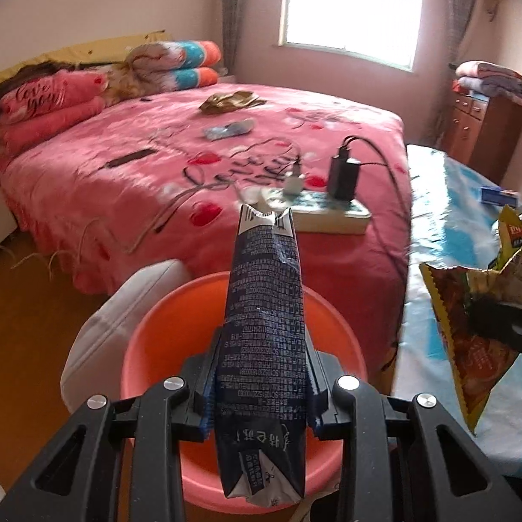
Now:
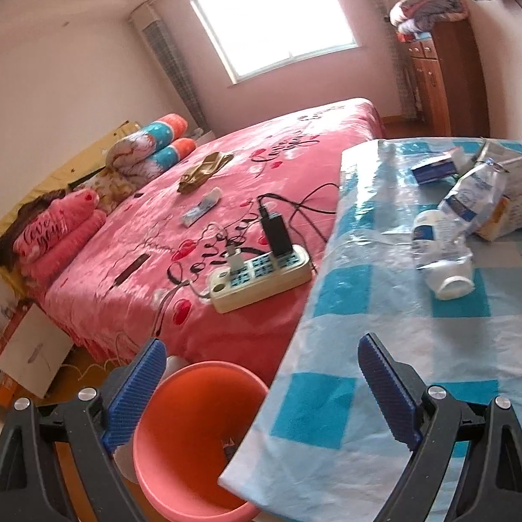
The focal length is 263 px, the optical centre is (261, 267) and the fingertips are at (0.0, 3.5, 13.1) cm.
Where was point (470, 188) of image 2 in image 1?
out of view
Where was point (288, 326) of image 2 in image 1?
[346, 268]
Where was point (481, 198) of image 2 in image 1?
out of view
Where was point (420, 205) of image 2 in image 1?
[485, 216]
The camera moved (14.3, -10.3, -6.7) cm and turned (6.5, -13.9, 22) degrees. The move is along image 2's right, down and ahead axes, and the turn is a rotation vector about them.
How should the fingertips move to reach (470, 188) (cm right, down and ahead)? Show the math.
Same point in image 1: out of view, so can't triangulate
Estimated depth ≈ 19.7 cm
Right of the camera ≈ 21.6 cm
Down from the camera ≈ -8.1 cm
From the fingertips = (right, down, depth) − fingertips = (21.6, -8.1, 19.7) − (0.0, 3.5, 13.1) = (21.6, -11.6, 6.6) cm
Would closing now pinch that exact spot? no
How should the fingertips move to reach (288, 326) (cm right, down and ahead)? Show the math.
Same point in image 1: (346, 268)
Lens distortion: small
Corrected for the turn = (346, 268) rotated by (-6.5, 13.9, -22) degrees = (422, 250)
Disparity in x = 422 − 288 = 134 px
Pixels from centre = 422 − 261 = 161 px
Depth = (focal length × move right − pixels from centre × move ahead) ÷ disparity = (263 × 14.3 − 161 × (-6.7)) ÷ 134 = (3760.9 − (-1078.7)) ÷ 134 = 4839.6 ÷ 134 = 36.1 cm
Right of the camera ≈ 3.8 cm
Down from the camera ≈ 8.3 cm
From the fingertips = (right, down, depth) − fingertips = (3.8, 8.3, 36.1) − (0.0, 3.5, 13.1) = (3.8, 4.8, 23.0) cm
Would closing now pinch that exact spot? no
